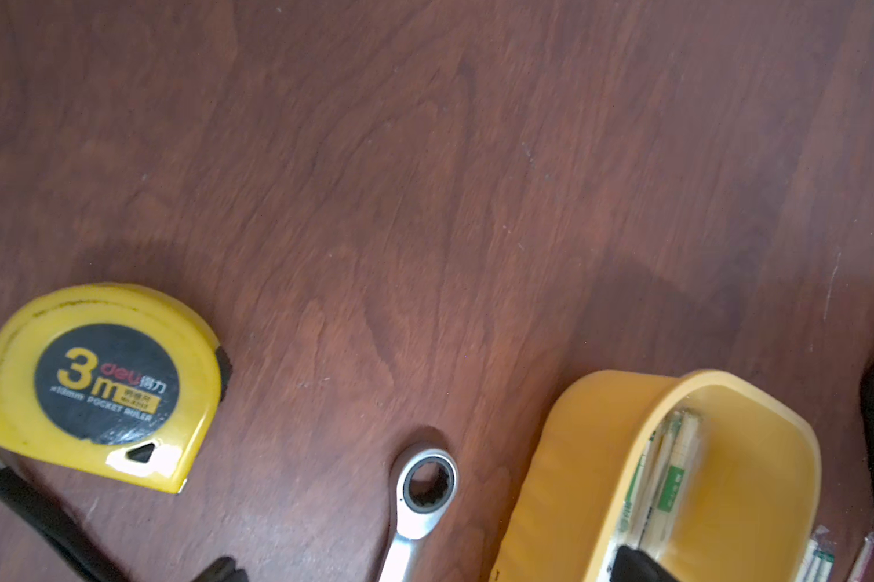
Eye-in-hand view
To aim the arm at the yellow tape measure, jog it 9.9 cm to the left and 2.4 cm up.
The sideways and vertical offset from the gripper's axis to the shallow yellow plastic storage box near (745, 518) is 19.3 cm to the right and 11.5 cm down.
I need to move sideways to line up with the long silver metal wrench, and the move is 0.7 cm to the left.
